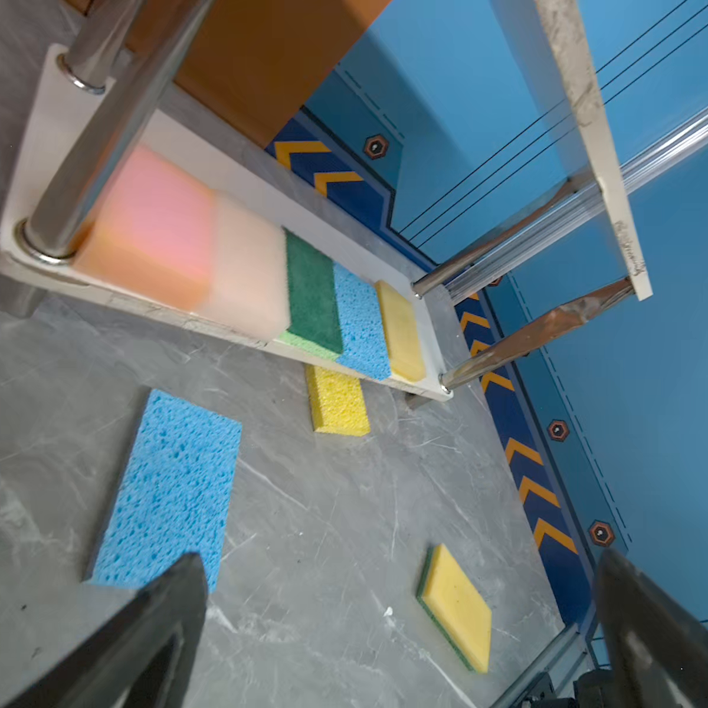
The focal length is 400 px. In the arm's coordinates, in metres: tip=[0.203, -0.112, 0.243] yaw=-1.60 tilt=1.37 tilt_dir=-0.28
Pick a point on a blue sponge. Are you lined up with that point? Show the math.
Blue sponge: pixel (170, 507)
Where the gripper would land if lowered straight down: (31, 689)
Offset right in the picture ≈ 0.026 m
Offset up in the picture ≈ 0.093 m
Picture right, in the arm's axes = (cos(yaw), sin(yaw)) = (cos(-1.60), sin(-1.60)) = (-0.029, -1.000)
Picture up, in the arm's axes = (-sin(yaw), cos(yaw)) = (1.000, -0.029)
Move = offset right × picture right + offset up × picture up = 0.026 × (-0.029, -1.000) + 0.093 × (1.000, -0.029) = (0.092, -0.029) m
Goal = tip + move = (0.203, -0.112) + (0.092, -0.029) = (0.295, -0.141) m
Length of the move = √(0.092² + (-0.029)²) = 0.096 m
Lined up (within 0.02 m)? 0.096 ≥ 0.02, so no
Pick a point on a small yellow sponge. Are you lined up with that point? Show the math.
Small yellow sponge: pixel (340, 414)
Where the gripper would land if lowered straight down: (31, 689)
Offset right in the picture ≈ 0.160 m
Offset up in the picture ≈ 0.239 m
Picture right, in the arm's axes = (cos(yaw), sin(yaw)) = (cos(-1.60), sin(-1.60)) = (-0.029, -1.000)
Picture up, in the arm's axes = (-sin(yaw), cos(yaw)) = (1.000, -0.029)
Move = offset right × picture right + offset up × picture up = 0.160 × (-0.029, -1.000) + 0.239 × (1.000, -0.029) = (0.234, -0.167) m
Goal = tip + move = (0.203, -0.112) + (0.234, -0.167) = (0.437, -0.279) m
Length of the move = √(0.234² + (-0.167)²) = 0.287 m
Lined up (within 0.02 m)? 0.287 ≥ 0.02, so no
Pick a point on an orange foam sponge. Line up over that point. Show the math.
Orange foam sponge: pixel (147, 246)
Where the gripper would land if lowered straight down: (31, 689)
Offset right in the picture ≈ -0.076 m, after correcting for the viewing angle (in raw pixels, the point is right of the landing spot)
Offset up in the picture ≈ 0.188 m
Picture right, in the arm's axes = (cos(yaw), sin(yaw)) = (cos(-1.60), sin(-1.60)) = (-0.029, -1.000)
Picture up, in the arm's axes = (-sin(yaw), cos(yaw)) = (1.000, -0.029)
Move = offset right × picture right + offset up × picture up = -0.076 × (-0.029, -1.000) + 0.188 × (1.000, -0.029) = (0.190, 0.071) m
Goal = tip + move = (0.203, -0.112) + (0.190, 0.071) = (0.393, -0.041) m
Length of the move = √(0.190² + 0.071²) = 0.203 m
Lined up before the move (within 0.02 m)? 0.203 ≥ 0.02, so no
